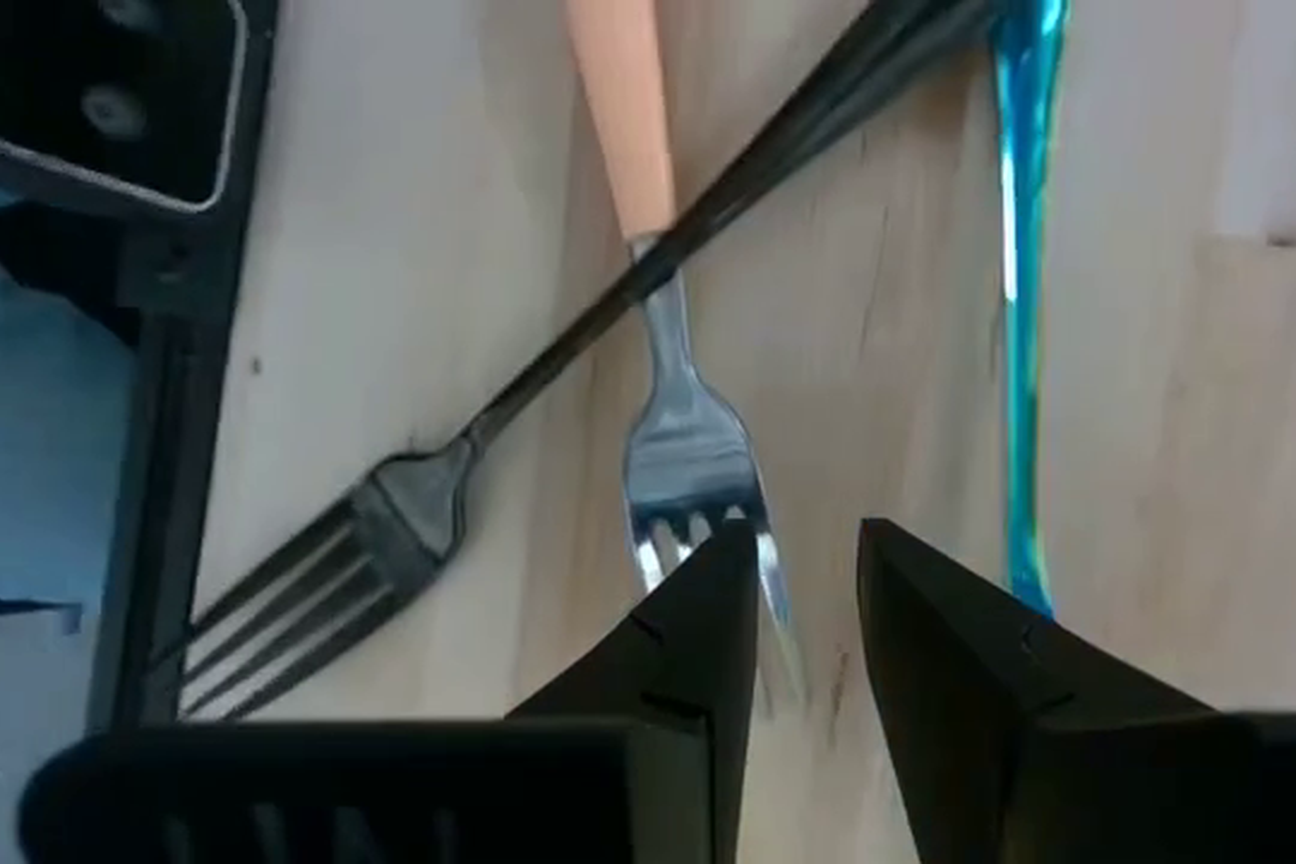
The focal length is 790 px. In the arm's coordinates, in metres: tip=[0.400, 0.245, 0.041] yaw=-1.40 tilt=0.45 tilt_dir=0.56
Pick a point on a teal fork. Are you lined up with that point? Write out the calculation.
Teal fork: pixel (1023, 289)
Spot straight below the gripper: (842, 537)
Error right in the image ≈ 0.033 m
Error up in the image ≈ 0.045 m
Image right, in the arm's axes = (cos(yaw), sin(yaw)) = (cos(-1.40), sin(-1.40)) = (0.170, -0.985)
Image up, in the arm's axes = (-sin(yaw), cos(yaw)) = (0.985, 0.170)
Move = error right × image right + error up × image up = 0.033 × (0.170, -0.985) + 0.045 × (0.985, 0.170) = (0.050, -0.025) m
New position = tip + move = (0.400, 0.245) + (0.050, -0.025) = (0.450, 0.220) m
Distance to move = √(0.050² + (-0.025)²) = 0.056 m
Lined up (within 0.02 m)? 0.056 ≥ 0.02, so no
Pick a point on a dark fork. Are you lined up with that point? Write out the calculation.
Dark fork: pixel (586, 337)
Spot straight below the gripper: (842, 537)
Error right in the image ≈ -0.047 m
Error up in the image ≈ 0.038 m
Image right, in the arm's axes = (cos(yaw), sin(yaw)) = (cos(-1.40), sin(-1.40)) = (0.170, -0.985)
Image up, in the arm's axes = (-sin(yaw), cos(yaw)) = (0.985, 0.170)
Move = error right × image right + error up × image up = -0.047 × (0.170, -0.985) + 0.038 × (0.985, 0.170) = (0.029, 0.053) m
New position = tip + move = (0.400, 0.245) + (0.029, 0.053) = (0.429, 0.298) m
Distance to move = √(0.029² + 0.053²) = 0.060 m
Lined up (within 0.02 m)? 0.060 ≥ 0.02, so no
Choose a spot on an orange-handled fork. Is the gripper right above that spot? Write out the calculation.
Orange-handled fork: pixel (639, 217)
Spot straight below the gripper: (842, 537)
Error right in the image ≈ -0.036 m
Error up in the image ≈ 0.059 m
Image right, in the arm's axes = (cos(yaw), sin(yaw)) = (cos(-1.40), sin(-1.40)) = (0.170, -0.985)
Image up, in the arm's axes = (-sin(yaw), cos(yaw)) = (0.985, 0.170)
Move = error right × image right + error up × image up = -0.036 × (0.170, -0.985) + 0.059 × (0.985, 0.170) = (0.052, 0.045) m
New position = tip + move = (0.400, 0.245) + (0.052, 0.045) = (0.452, 0.290) m
Distance to move = √(0.052² + 0.045²) = 0.069 m
Lined up (within 0.02 m)? 0.069 ≥ 0.02, so no
